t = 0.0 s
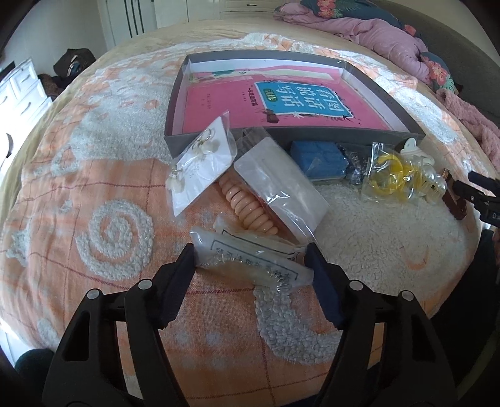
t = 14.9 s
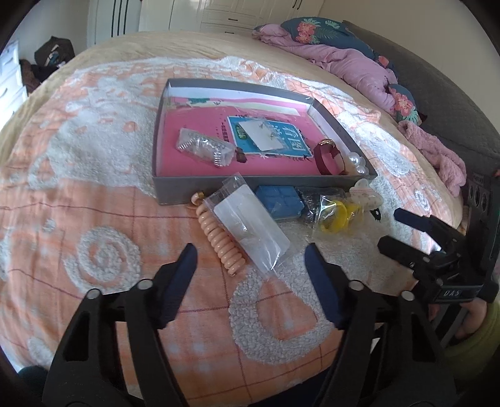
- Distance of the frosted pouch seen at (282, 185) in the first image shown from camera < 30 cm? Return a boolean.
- true
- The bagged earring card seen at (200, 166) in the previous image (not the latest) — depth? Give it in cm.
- It's 11.2 cm away.
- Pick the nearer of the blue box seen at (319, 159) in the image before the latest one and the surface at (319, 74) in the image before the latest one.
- The blue box seen at (319, 159) in the image before the latest one is the nearer one.
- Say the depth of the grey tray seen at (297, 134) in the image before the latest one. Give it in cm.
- I'd estimate 14.3 cm.
